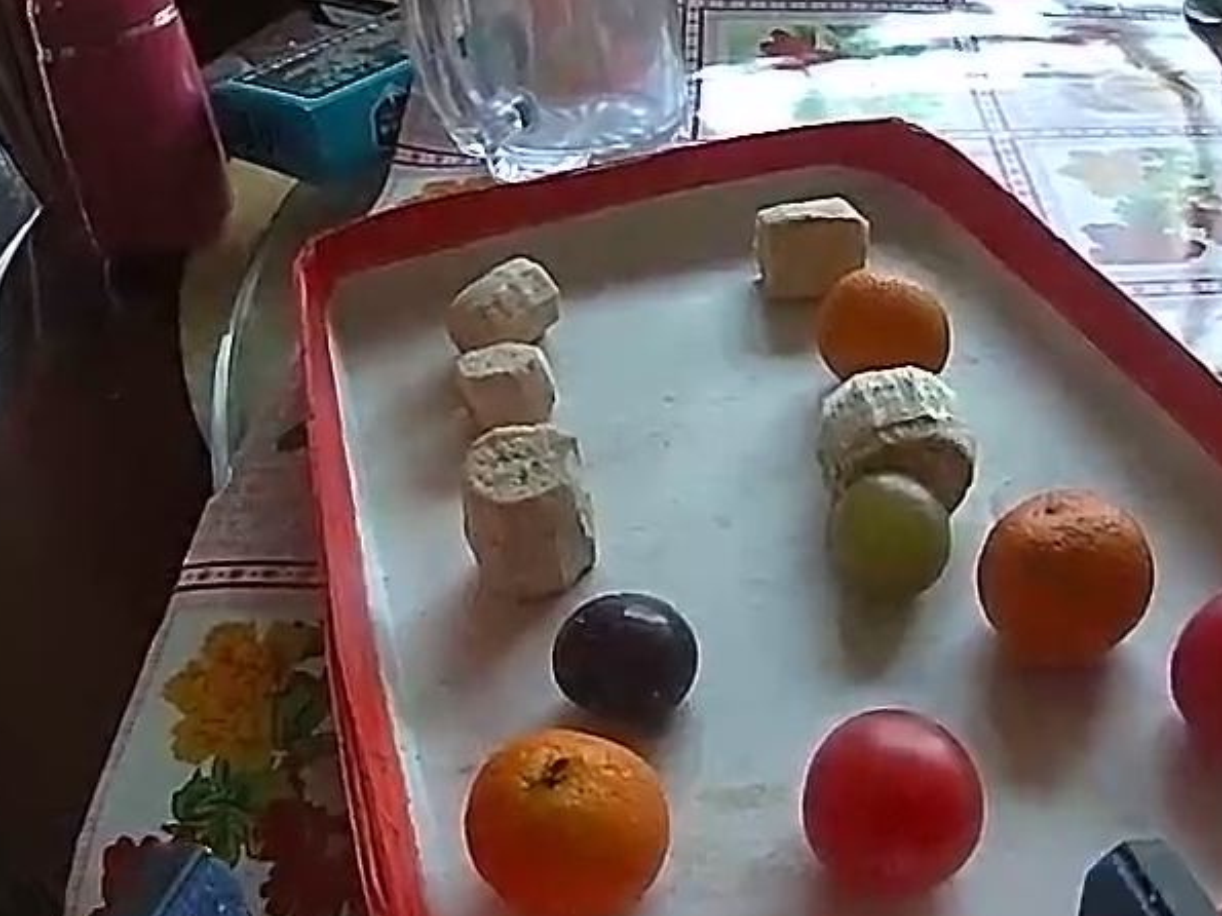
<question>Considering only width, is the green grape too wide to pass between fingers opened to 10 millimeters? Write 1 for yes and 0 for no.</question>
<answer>1</answer>
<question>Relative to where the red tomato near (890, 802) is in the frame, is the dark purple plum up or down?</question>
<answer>up</answer>
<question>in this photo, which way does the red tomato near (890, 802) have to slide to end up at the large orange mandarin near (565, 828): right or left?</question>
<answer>left</answer>
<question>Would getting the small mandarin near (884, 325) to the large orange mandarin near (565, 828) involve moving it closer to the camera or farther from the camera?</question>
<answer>closer</answer>
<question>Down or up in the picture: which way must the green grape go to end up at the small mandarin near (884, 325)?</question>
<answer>up</answer>
